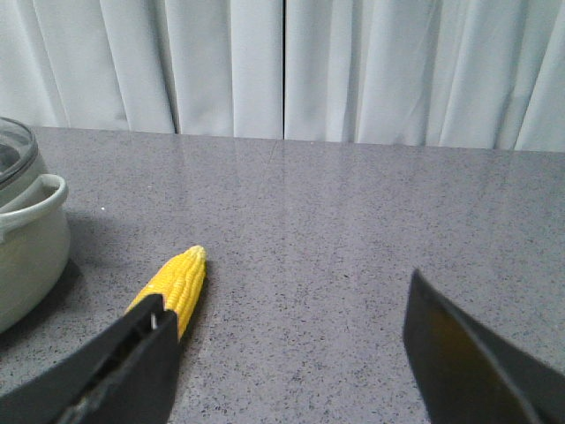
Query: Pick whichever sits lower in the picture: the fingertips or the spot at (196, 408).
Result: the spot at (196, 408)
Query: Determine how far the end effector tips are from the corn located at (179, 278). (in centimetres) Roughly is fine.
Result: 29
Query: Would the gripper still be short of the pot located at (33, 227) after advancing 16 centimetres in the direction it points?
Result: yes
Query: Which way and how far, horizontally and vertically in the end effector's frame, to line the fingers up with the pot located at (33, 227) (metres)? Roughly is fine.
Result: left by 0.21 / down by 0.08
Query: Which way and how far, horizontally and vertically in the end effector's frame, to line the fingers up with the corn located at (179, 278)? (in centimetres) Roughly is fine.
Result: left by 9 / down by 13
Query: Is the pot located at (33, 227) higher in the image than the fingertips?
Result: yes
